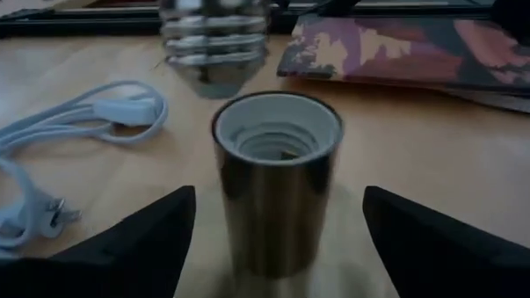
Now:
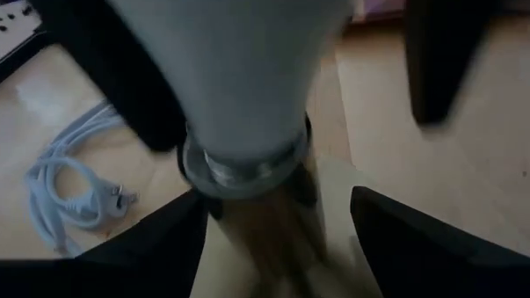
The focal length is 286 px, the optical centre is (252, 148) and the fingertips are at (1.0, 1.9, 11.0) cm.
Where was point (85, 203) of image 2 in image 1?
[10, 216]
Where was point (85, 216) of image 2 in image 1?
[5, 233]
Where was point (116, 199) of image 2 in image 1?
[52, 215]
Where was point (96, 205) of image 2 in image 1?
[25, 219]
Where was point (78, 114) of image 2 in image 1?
[26, 115]
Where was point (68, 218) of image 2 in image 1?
out of view
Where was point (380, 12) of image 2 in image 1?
[358, 76]
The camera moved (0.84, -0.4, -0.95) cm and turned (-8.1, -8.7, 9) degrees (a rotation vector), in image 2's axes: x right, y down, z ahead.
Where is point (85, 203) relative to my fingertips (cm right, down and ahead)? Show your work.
Same point in image 1: (10, 216)
Lens distortion: small
With the camera's turn undone = (10, 216) rotated by (8.1, 8.7, -9) degrees = (90, 199)
Parallax in x = 90 - 85 = 5 px, too small to triangulate
Estimated depth ~ 17.9 cm
Right of the camera ~ -10.6 cm
Down from the camera ~ 3.5 cm
From the fingertips = (right, down, depth) - fingertips = (-10.6, 3.5, 17.9) - (1.0, 1.9, 11.0) = (-11.6, 1.6, 6.9) cm
Would closing now pinch that exact spot? no
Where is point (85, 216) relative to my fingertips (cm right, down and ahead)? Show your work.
Same point in image 1: (5, 233)
Lens distortion: small
With the camera's turn undone = (5, 233) rotated by (8.1, 8.7, -9) degrees = (90, 213)
Parallax in x = 90 - 85 = 5 px, too small to triangulate
Estimated depth ~ 18.2 cm
Right of the camera = (x - centre x) * depth / focal length = (85 - 252) * 18.2 / 286 = -10.6 cm
Down from the camera = (y - centre y) * depth / focal length = (216 - 148) * 18.2 / 286 = 4.3 cm
From the fingertips = (right, down, depth) - fingertips = (-10.6, 4.3, 18.2) - (1.0, 1.9, 11.0) = (-11.6, 2.4, 7.2) cm
Would closing now pinch that exact spot? no
